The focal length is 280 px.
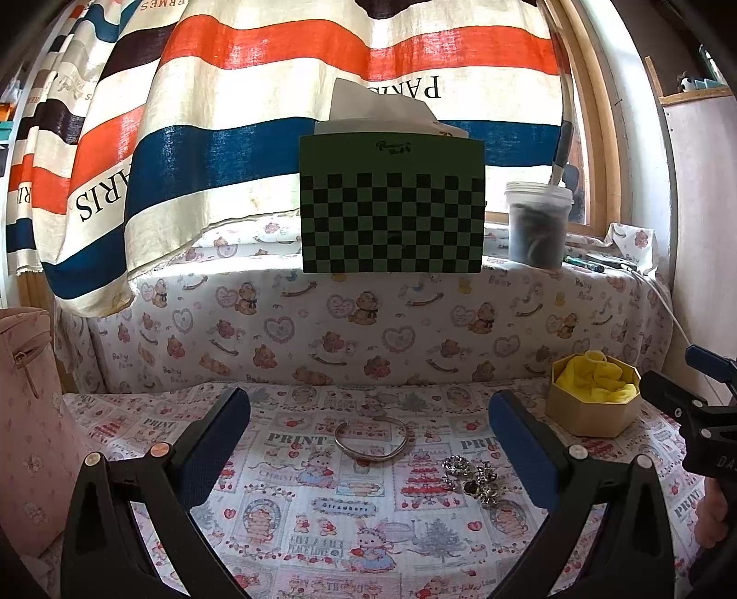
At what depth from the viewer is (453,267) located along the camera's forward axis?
0.262 meters

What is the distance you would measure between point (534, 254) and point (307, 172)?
274 mm

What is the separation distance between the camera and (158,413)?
0.257m

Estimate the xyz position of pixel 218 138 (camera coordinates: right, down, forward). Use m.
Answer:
(-0.154, -0.175, 0.224)

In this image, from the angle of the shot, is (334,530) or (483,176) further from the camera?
(483,176)

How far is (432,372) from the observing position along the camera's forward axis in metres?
0.324

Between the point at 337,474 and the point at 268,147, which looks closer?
the point at 337,474

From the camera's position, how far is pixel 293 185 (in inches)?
10.56

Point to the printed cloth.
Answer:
(323, 521)

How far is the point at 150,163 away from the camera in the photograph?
157 mm

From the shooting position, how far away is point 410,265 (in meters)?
0.262

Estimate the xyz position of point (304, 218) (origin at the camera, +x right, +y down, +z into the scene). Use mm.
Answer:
(-57, -82, 247)

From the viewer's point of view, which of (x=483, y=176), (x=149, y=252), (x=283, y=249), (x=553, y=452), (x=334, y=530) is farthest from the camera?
(x=283, y=249)

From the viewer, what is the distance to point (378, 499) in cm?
17.2

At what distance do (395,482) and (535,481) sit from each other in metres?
0.155

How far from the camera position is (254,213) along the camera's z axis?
272mm

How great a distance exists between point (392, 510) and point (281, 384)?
0.691 feet

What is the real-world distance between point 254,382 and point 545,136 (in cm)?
49.2
